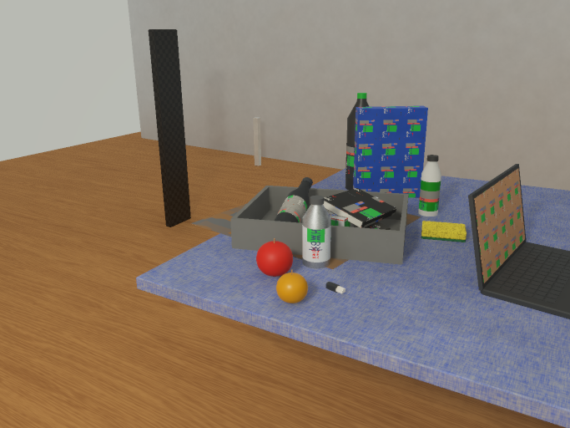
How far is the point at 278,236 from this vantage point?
117.7 cm

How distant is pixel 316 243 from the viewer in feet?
3.566

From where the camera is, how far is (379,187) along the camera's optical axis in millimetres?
1580

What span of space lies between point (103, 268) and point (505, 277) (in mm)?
2130

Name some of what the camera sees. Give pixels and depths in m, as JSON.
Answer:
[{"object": "bottle", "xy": [316, 235], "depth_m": 1.081}, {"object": "box", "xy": [390, 149], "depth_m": 1.541}, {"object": "sponge", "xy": [443, 231], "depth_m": 1.247}, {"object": "laptop", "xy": [529, 262], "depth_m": 1.097}]

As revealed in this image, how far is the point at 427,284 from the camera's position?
103.3 cm

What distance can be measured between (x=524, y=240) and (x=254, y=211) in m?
0.659

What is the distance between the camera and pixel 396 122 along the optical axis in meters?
1.515

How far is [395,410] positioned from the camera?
162.1cm

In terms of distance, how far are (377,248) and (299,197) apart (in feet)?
0.826

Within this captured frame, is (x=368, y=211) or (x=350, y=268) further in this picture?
(x=368, y=211)

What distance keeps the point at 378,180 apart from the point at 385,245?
0.491m

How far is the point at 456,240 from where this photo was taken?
1.244 m

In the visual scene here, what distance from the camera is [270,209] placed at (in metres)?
1.477

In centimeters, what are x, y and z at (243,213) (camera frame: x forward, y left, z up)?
(124.8, 10.3, 0.1)

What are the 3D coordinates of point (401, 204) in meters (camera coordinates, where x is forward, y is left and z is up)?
(1.375, -0.314, 0.026)

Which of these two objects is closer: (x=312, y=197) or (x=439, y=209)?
(x=312, y=197)

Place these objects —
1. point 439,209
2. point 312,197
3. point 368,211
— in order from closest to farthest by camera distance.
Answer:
1. point 312,197
2. point 368,211
3. point 439,209
